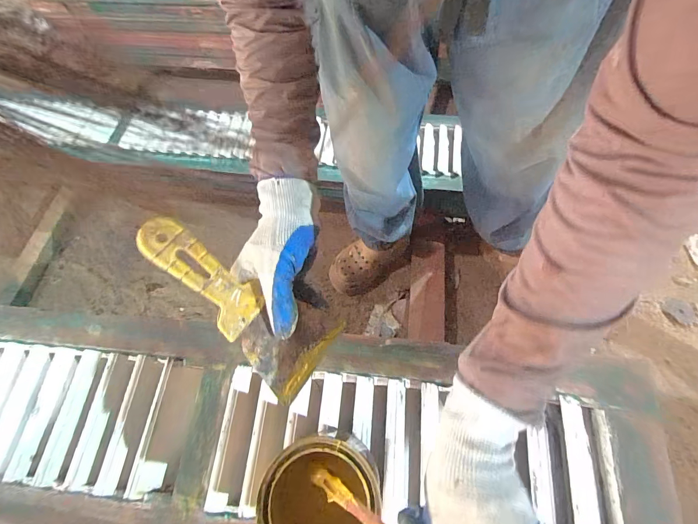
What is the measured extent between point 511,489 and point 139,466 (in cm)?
43.1

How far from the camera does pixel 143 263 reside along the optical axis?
1.072 m

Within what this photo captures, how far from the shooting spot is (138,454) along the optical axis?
1.434ft

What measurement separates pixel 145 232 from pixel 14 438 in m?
0.403

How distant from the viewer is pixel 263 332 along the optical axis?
1.078 feet

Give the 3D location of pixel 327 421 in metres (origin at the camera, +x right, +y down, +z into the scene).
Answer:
(-0.027, 0.204, 0.450)

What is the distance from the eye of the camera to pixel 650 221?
0.665ft

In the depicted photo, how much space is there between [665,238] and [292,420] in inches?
16.24

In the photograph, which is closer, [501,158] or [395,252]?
[501,158]

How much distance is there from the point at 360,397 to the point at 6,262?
1.270 m

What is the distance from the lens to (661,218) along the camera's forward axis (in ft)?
0.660

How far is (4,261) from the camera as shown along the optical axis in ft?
3.556

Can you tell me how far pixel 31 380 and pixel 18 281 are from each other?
77.3 centimetres

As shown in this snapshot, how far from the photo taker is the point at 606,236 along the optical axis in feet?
0.702

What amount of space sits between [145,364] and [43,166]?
1314 mm

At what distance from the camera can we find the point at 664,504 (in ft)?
1.312

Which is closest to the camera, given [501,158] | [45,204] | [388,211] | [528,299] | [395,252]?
[528,299]

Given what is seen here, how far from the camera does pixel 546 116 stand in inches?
21.21

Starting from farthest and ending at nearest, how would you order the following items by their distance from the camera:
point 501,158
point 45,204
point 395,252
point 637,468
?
1. point 45,204
2. point 395,252
3. point 501,158
4. point 637,468

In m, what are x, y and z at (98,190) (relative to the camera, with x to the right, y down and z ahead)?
(-0.818, -0.231, 1.139)

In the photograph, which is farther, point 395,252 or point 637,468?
point 395,252

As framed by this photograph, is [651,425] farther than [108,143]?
No

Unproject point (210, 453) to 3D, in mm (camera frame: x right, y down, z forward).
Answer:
(-173, 239, 438)
